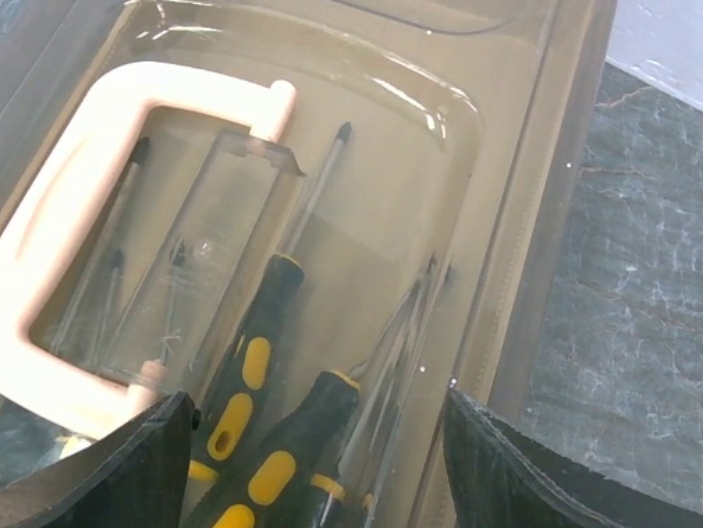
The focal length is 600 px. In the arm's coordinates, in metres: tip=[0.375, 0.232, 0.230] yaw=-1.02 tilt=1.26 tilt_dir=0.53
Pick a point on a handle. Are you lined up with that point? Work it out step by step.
Handle: at (84, 403)
Where the gripper would land if it went straight down: (315, 414)
Gap right in the image: about -0.057 m
Gap up in the image: about 0.000 m
Image right, in the arm's axes = (cos(yaw), sin(yaw)) = (cos(-1.02), sin(-1.02)) = (0.523, -0.852)
Image up, in the arm's axes = (-sin(yaw), cos(yaw)) = (0.852, 0.523)
Move = gap right * image right + gap up * image up = -0.057 * (0.523, -0.852) + 0.000 * (0.852, 0.523) = (-0.030, 0.049) m
Goal = tip + move = (0.375, 0.232) + (-0.030, 0.049) = (0.345, 0.281) m
Distance to move = sqrt((-0.030)^2 + 0.049^2) = 0.057 m
Lined up (within 0.02 m)? 0.057 >= 0.02, so no
